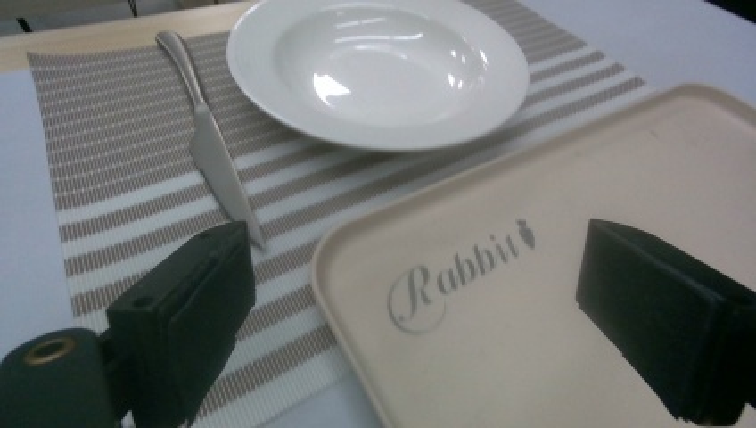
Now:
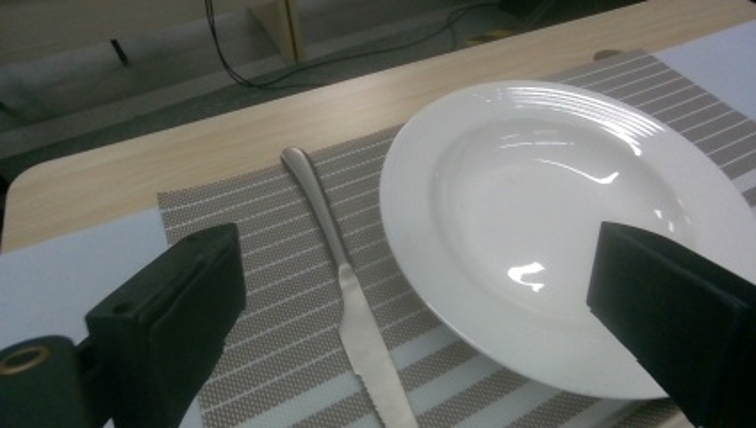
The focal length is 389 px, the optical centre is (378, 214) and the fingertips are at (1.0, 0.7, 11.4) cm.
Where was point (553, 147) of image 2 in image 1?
[373, 24]
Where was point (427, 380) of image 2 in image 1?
[261, 175]
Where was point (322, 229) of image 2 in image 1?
[186, 85]
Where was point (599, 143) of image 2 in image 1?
[410, 14]
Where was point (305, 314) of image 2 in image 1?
[163, 137]
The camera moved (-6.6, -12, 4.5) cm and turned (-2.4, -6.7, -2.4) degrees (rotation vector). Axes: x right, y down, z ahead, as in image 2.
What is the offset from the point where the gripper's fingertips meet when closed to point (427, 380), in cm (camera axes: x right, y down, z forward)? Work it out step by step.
Same point in image 1: (261, 175)
Lens distortion: small
Without the rotation = (261, 175) rotated by (2.4, 6.7, 2.4) degrees = (311, 156)
Parallax in y = 156 - 380 = -224 px
Pixels from centre = 156 - 214 = -58 px
Depth = (focal length * move down - pixels from centre * move ahead) / parallax = (389 * (-12) - (-58) * 4.5) / (-224) = (-4668 - (-261)) / (-224) = -4407 / (-224) = 19.7 cm
Right of the camera = (x - centre x) * depth / focal length = (427 - 378) * 19.7 / 389 = 2.5 cm
Down from the camera = (y - centre y) * depth / focal length = (380 - 214) * 19.7 / 389 = 8.4 cm
Offset = (right, down, depth) - fingertips = (2.5, 8.4, 19.7) - (1.0, 0.7, 11.4) = (1.5, 7.7, 8.3) cm
Between the fingers? no
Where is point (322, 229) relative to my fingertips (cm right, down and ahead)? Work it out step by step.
Same point in image 1: (186, 85)
Lens distortion: small
Without the rotation = (186, 85) rotated by (2.4, 6.7, 2.4) degrees = (243, 67)
Parallax in y = 67 - 229 = -162 px
Pixels from centre = 67 - 214 = -147 px
Depth = (focal length * move down - pixels from centre * move ahead) / parallax = (389 * (-12) - (-147) * 4.5) / (-162) = (-4668 - (-661.5)) / (-162) = -4006.5 / (-162) = 24.7 cm
Right of the camera = (x - centre x) * depth / focal length = (322 - 378) * 24.7 / 389 = -3.6 cm
Down from the camera = (y - centre y) * depth / focal length = (229 - 214) * 24.7 / 389 = 1.0 cm
Offset = (right, down, depth) - fingertips = (-3.6, 1.0, 24.7) - (1.0, 0.7, 11.4) = (-4.6, 0.3, 13.3) cm
Between the fingers? no
